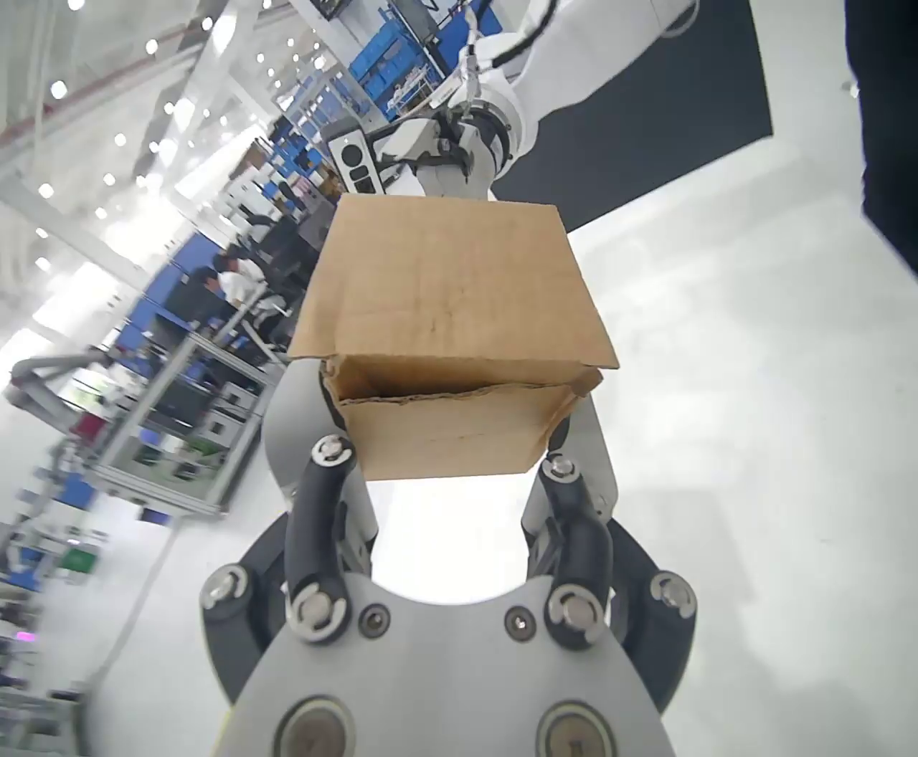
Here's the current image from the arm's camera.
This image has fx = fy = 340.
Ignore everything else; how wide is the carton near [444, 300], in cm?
about 8.5 cm

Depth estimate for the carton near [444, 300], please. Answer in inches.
about 3.9 in

